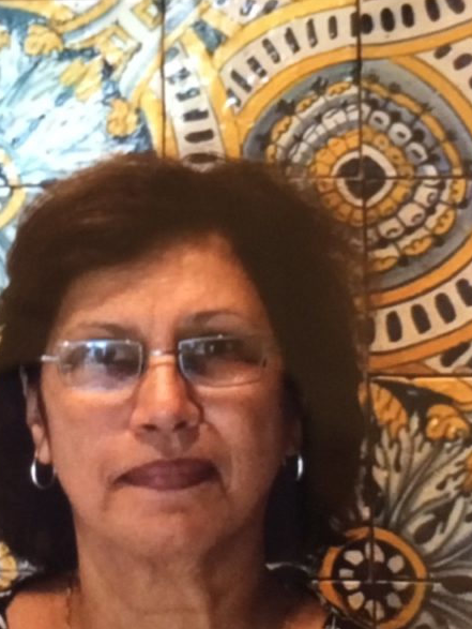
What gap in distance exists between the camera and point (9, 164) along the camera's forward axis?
0.67m

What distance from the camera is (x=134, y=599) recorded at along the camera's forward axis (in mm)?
636

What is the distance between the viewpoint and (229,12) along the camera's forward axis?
67cm

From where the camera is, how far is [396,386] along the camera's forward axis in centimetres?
65

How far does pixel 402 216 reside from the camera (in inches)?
25.8

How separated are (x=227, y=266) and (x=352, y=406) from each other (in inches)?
4.7

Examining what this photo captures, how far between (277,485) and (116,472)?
10cm

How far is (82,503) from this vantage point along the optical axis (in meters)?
0.64

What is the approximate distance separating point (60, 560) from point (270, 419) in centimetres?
16

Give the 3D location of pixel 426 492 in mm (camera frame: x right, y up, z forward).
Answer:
(120, -112, 644)

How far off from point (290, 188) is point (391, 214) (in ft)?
0.22

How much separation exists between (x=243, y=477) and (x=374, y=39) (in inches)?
11.8

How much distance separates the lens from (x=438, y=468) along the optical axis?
644 millimetres

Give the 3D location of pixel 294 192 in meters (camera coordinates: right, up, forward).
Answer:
(0.04, 0.08, 0.66)

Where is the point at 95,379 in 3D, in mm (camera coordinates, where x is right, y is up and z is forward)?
(-88, -41, 627)

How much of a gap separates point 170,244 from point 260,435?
0.13 metres

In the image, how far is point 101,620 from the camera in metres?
0.64

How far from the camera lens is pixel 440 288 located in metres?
0.65
